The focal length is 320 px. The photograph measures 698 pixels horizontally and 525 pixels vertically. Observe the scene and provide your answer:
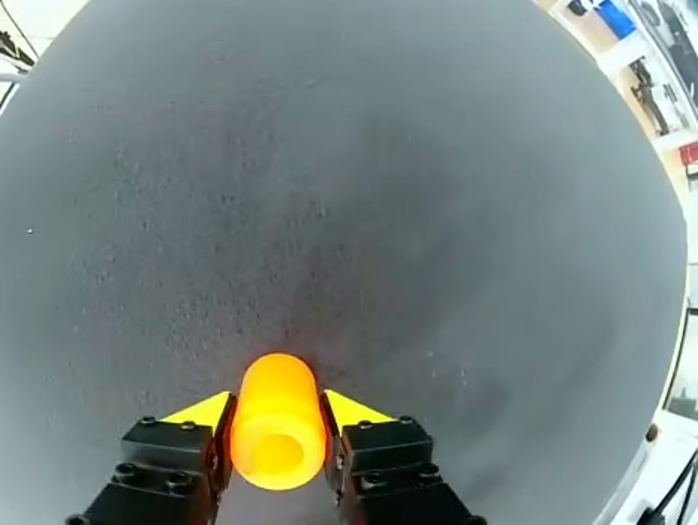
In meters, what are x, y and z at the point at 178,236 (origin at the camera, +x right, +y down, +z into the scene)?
(-0.069, -0.012, 0.117)

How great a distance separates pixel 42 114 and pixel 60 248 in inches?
3.46

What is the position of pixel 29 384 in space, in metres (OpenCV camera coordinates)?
(-0.166, 0.064, 0.093)

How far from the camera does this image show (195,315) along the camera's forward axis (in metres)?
0.117

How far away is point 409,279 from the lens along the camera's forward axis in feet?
0.449

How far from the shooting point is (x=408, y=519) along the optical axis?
0.157 ft

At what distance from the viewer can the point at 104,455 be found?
10.1 centimetres

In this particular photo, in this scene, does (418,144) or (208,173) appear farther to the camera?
(418,144)

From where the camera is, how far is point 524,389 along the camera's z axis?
0.493ft

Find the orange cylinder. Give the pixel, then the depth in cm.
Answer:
(279, 449), 7.2 cm

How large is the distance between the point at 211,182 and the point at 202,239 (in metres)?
0.025

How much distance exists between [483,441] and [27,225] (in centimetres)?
27.1

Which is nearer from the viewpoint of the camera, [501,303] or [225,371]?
[225,371]

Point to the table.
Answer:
(307, 156)

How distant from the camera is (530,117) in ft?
0.530

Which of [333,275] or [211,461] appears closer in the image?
[211,461]

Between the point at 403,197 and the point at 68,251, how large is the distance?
6.24 inches

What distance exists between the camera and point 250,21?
0.128 meters

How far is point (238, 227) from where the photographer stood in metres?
0.123
